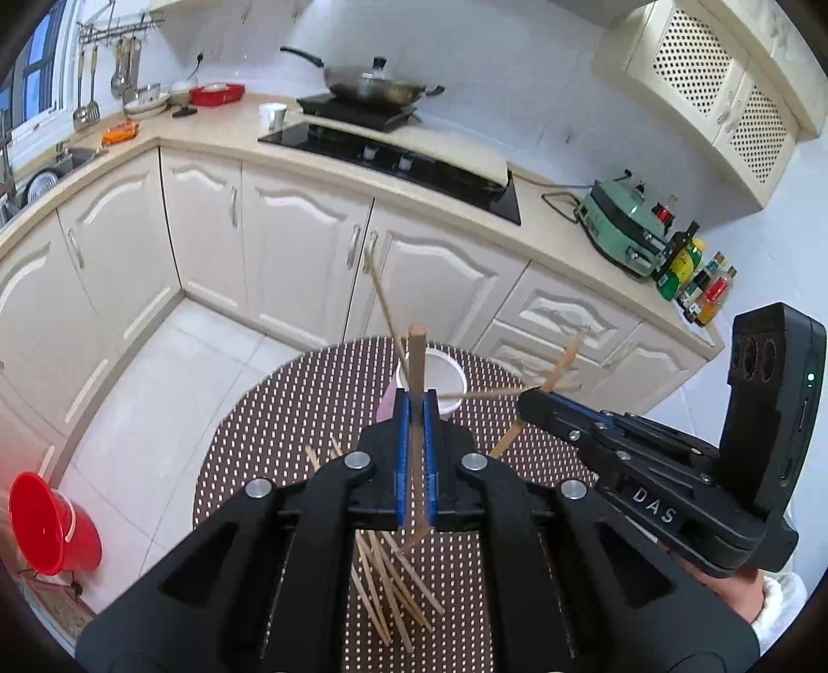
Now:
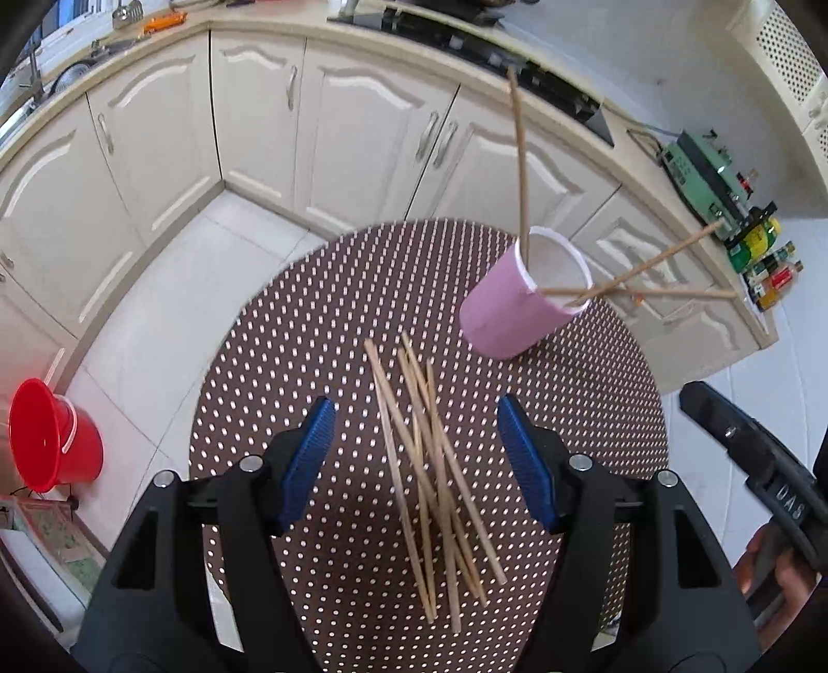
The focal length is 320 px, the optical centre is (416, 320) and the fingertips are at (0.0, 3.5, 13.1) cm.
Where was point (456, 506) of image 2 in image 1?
[389, 558]
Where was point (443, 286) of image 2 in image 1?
[362, 397]
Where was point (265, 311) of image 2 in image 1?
[233, 431]
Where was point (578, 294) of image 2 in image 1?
[457, 398]
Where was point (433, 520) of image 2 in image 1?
[373, 568]
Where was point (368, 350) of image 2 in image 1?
[309, 454]
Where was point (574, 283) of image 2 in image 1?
[453, 387]
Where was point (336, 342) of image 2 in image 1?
[286, 449]
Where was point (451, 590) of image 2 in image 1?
[397, 620]
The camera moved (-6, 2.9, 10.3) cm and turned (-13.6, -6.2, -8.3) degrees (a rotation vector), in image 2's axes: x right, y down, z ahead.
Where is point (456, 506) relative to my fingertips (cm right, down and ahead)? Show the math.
Same point in image 1: (389, 558)
Lens distortion: too large to triangulate
Estimated depth ≈ 22.8 cm
Right of the camera ≈ 3.2 cm
Down from the camera ≈ 15.2 cm
Offset = (right, down, depth) - fingertips = (3.2, 15.2, 22.8) - (0.0, 3.5, 13.1) = (3.2, 11.7, 9.7) cm
Between the fingers? no
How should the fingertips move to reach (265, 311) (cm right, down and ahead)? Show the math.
Same point in image 1: (233, 431)
Lens distortion: too large to triangulate
Estimated depth ≈ 25.6 cm
Right of the camera ≈ -13.2 cm
Down from the camera ≈ -0.8 cm
Offset = (right, down, depth) - fingertips = (-13.2, -0.8, 25.6) - (0.0, 3.5, 13.1) = (-13.2, -4.3, 12.5) cm
Between the fingers? no
